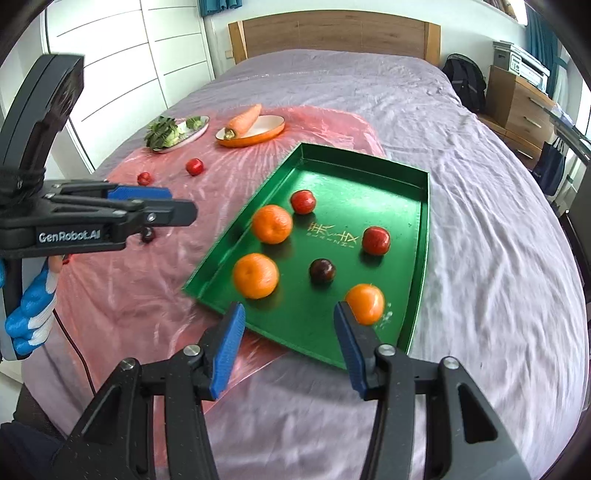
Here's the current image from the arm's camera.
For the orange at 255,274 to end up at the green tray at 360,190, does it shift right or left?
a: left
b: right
b
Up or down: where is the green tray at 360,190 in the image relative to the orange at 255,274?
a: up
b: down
a
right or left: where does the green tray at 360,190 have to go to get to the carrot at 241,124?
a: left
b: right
a
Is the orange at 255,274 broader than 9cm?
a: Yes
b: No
b
